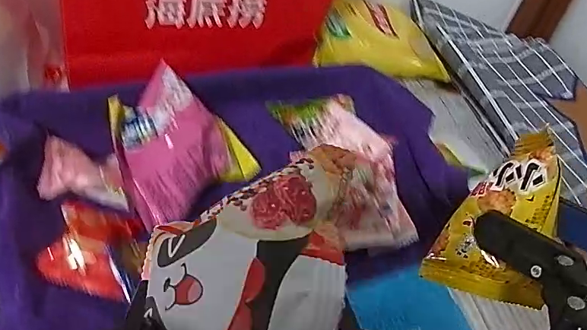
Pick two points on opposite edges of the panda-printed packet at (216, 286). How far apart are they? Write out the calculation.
True span ≈ 4.5 cm
Endpoints: (143, 271), (341, 312)
Apparent span = √((341 − 143)² + (312 − 271)²) = 202 px
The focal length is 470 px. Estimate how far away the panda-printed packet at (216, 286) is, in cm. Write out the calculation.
Distance = focal length × true span / apparent span = 470 × 4.5 / 202 = 10.5 cm
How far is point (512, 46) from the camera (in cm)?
58.1
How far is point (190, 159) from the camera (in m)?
0.298
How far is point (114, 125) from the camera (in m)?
0.303
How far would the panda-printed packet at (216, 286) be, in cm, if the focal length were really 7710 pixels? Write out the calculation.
Distance = focal length × true span / apparent span = 7710 × 4.5 / 202 = 171.8 cm
